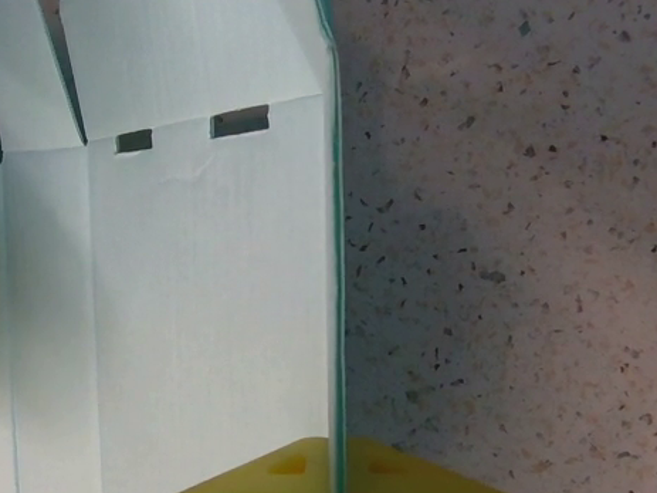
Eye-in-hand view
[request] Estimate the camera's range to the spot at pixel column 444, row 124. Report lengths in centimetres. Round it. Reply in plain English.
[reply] The spot at pixel column 444, row 124 is at a depth of 17 cm.
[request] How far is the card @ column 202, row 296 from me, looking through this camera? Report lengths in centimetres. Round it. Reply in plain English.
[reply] The photo places the card @ column 202, row 296 at a depth of 17 cm.
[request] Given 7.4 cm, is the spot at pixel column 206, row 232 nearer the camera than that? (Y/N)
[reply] N
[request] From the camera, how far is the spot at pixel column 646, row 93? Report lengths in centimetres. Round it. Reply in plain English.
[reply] Along the camera's viewing axis, the spot at pixel column 646, row 93 is 16 cm out.
